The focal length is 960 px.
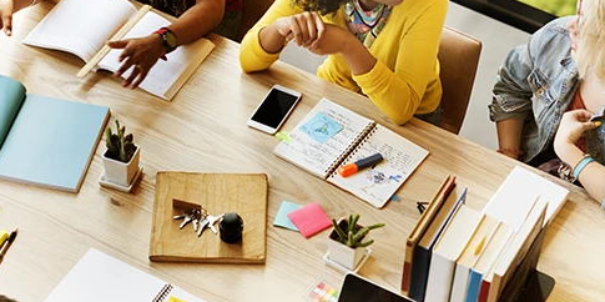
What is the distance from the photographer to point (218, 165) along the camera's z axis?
2239 millimetres

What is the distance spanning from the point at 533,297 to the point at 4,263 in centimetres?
112

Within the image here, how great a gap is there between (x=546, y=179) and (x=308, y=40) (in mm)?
654

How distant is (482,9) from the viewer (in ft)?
12.6

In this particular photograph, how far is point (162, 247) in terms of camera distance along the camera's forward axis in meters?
2.06

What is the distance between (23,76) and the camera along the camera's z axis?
7.94ft

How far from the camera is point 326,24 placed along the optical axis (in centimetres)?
233

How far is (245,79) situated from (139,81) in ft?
0.87

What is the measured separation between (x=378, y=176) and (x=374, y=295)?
21.2 inches

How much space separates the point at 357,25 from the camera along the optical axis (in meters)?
2.53

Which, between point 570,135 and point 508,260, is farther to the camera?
point 570,135

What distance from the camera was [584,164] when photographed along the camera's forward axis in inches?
88.1

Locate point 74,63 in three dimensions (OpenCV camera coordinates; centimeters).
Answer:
(-58, -22, 246)

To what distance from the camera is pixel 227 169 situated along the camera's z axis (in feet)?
7.33

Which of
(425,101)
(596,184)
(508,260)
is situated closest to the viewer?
(508,260)

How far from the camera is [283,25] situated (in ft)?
7.71

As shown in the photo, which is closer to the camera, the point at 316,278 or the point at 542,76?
the point at 316,278

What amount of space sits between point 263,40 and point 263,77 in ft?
0.37

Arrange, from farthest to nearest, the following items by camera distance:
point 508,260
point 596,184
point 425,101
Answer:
point 425,101
point 596,184
point 508,260

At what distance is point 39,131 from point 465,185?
1.01m

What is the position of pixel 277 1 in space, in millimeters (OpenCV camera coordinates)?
(-66, -394, 2551)

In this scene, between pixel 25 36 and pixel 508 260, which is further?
pixel 25 36

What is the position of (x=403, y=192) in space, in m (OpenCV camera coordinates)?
(0.23, 0.10, 2.20)
